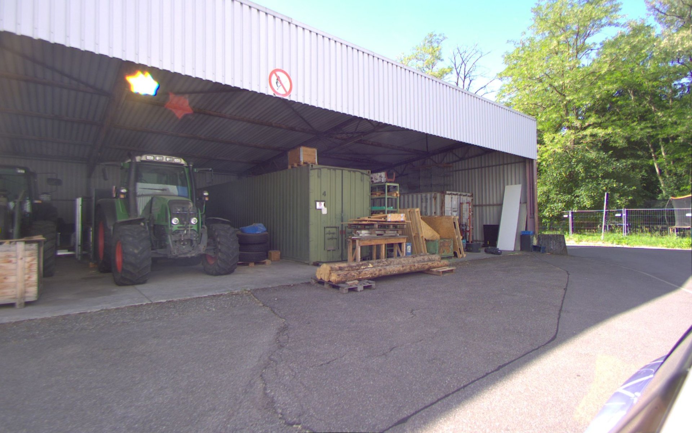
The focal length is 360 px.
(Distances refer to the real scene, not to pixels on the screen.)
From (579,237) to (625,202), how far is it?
3.25m

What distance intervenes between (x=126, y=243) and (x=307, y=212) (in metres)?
4.69

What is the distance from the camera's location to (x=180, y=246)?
7.86 m

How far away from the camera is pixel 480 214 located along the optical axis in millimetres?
17797

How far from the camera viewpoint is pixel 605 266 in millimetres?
11129

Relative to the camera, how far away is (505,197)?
1658 cm

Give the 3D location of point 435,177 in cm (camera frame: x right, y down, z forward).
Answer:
(520, -185, 1982)

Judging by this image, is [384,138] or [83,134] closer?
[83,134]

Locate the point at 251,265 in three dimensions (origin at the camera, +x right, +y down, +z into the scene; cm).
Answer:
(-261, 149, 1043)

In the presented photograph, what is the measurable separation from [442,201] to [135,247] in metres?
12.7

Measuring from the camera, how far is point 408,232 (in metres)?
11.7

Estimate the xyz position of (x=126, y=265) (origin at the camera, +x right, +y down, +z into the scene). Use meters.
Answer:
(-4.24, 1.01, 7.06)

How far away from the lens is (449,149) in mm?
19041

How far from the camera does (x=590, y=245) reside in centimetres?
1806

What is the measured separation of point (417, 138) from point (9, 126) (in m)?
16.3

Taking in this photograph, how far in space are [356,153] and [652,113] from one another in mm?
27987

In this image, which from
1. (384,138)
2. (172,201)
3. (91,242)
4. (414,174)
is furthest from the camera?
(414,174)

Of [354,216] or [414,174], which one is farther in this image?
[414,174]

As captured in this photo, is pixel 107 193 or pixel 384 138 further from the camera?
pixel 384 138

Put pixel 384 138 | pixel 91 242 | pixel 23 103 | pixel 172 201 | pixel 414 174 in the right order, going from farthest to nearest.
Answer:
pixel 414 174 → pixel 384 138 → pixel 23 103 → pixel 91 242 → pixel 172 201

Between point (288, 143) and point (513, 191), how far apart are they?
35.0 ft

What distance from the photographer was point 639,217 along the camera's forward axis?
75.5 ft

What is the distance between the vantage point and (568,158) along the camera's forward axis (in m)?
24.2
